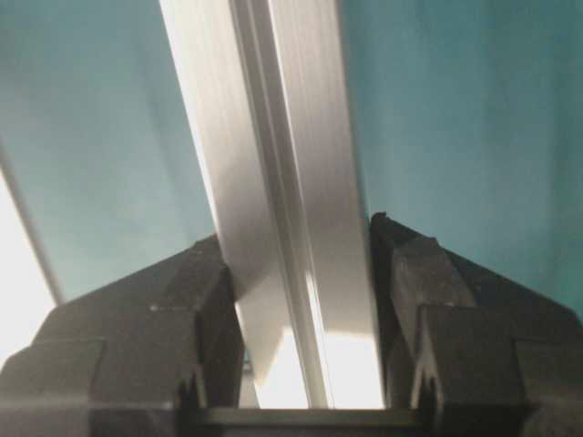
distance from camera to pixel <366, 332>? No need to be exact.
approximately 13 cm
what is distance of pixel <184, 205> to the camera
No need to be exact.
approximately 48 cm
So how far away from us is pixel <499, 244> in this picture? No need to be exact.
approximately 48 cm
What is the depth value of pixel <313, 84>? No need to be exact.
approximately 11 cm
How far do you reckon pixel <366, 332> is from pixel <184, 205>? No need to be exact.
approximately 37 cm
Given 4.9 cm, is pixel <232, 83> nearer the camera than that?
no
